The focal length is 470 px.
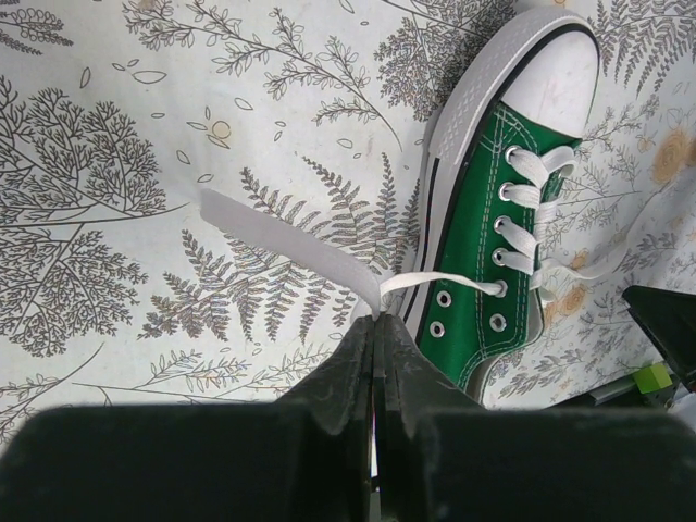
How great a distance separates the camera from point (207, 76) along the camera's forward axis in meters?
0.190

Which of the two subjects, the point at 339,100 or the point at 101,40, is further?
the point at 339,100

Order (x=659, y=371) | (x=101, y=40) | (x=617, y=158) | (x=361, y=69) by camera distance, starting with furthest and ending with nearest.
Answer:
1. (x=659, y=371)
2. (x=617, y=158)
3. (x=361, y=69)
4. (x=101, y=40)

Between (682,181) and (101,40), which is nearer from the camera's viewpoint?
(101,40)

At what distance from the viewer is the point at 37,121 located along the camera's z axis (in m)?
0.172

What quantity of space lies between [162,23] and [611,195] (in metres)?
0.322

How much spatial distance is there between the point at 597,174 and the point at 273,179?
0.244 metres

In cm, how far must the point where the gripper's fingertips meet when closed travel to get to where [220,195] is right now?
10.2

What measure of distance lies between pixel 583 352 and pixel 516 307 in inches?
9.29

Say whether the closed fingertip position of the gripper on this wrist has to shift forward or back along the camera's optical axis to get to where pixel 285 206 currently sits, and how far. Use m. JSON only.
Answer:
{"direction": "forward", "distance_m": 0.078}

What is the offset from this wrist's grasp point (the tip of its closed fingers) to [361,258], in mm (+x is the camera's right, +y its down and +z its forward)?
(-3, -22, 109)

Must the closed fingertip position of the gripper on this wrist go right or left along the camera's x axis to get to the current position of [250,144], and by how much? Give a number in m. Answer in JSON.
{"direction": "left", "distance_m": 0.052}

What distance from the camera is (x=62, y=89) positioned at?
0.563ft

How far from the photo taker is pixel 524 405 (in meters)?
0.402

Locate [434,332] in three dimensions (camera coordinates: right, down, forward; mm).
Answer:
(47, 39, 250)

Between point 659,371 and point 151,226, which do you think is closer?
point 151,226

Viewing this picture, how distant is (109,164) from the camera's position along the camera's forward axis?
187 mm

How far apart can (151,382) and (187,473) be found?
0.219m

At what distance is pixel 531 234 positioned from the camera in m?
0.229

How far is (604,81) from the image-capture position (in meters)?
0.294

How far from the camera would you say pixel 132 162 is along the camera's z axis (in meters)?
0.190

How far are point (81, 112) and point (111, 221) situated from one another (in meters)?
0.042

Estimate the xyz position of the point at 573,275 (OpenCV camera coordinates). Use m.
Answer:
(0.181, 0.012, 0.359)

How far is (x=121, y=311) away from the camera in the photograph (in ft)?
0.688

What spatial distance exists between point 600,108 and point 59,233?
0.318 metres

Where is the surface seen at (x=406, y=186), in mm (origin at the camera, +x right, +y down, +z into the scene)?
(32, -40, 254)

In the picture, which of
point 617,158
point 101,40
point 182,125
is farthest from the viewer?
point 617,158
